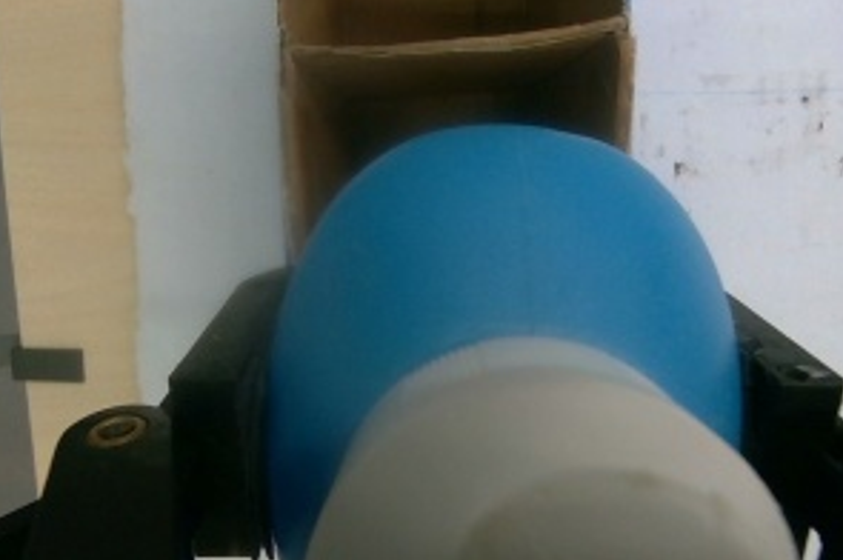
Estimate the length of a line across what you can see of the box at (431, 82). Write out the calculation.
True size ≈ 9.9 cm
Opposite edges: (281, 88), (632, 75)
Size in the image = sqrt((632 - 281)^2 + (88 - 75)^2) = 351 px
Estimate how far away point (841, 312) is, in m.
0.35
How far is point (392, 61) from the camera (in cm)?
18.7
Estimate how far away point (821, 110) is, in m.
0.33
